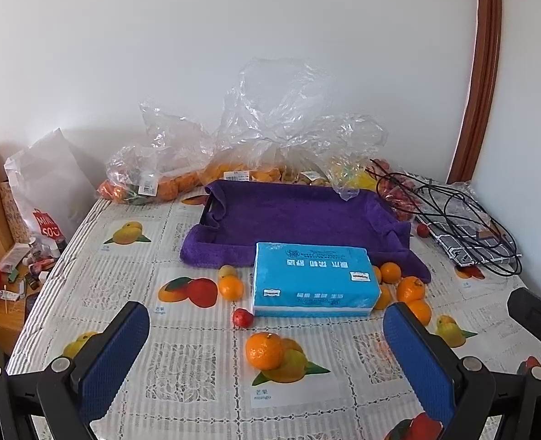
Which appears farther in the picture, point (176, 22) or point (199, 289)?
point (176, 22)

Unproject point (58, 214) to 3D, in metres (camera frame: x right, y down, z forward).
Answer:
(-0.493, -0.015, 0.515)

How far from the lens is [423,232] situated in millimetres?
505

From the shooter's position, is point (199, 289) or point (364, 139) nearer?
point (199, 289)

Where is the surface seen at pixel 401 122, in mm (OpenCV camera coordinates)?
(350, -260, 658)

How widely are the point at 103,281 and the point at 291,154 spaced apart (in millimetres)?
415

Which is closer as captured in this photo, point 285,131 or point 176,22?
point 285,131

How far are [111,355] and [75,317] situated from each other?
0.319 metres

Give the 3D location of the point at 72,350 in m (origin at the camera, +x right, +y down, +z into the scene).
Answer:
(-0.242, 0.160, 0.253)

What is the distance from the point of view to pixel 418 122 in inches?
25.94

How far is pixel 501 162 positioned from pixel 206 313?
0.795 m

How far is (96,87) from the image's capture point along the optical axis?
531 millimetres

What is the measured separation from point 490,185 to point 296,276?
26.73 inches

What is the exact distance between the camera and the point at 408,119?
2.147 feet

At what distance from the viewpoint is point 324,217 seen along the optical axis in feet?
1.756

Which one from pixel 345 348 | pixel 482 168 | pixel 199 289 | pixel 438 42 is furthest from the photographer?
pixel 482 168

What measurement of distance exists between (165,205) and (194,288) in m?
0.232

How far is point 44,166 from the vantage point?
0.460 m

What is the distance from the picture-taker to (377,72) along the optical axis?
1.915 feet

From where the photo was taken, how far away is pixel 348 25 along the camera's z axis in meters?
0.516

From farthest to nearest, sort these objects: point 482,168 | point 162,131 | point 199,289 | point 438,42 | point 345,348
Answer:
point 482,168 > point 438,42 > point 162,131 > point 199,289 > point 345,348

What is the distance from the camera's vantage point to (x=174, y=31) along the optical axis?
1.615 ft

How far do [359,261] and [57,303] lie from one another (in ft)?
1.411
